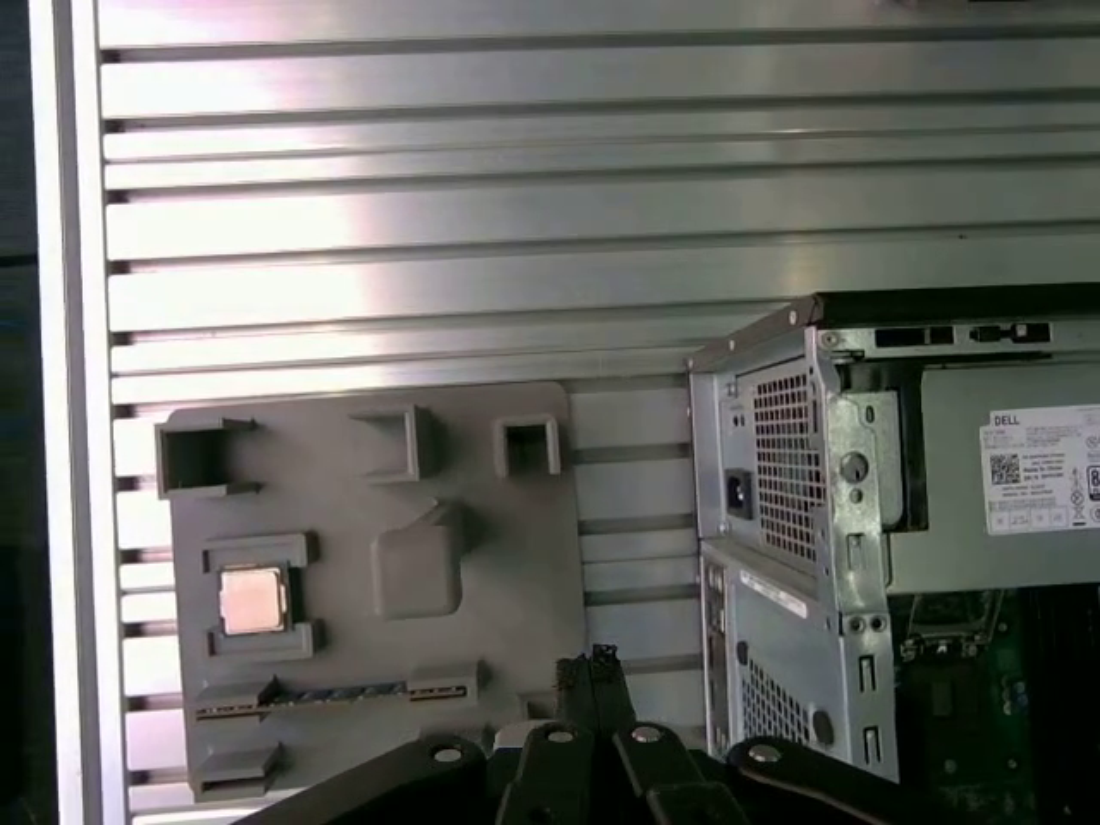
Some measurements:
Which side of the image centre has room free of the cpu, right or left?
right
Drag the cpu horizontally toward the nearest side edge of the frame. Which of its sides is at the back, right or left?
right
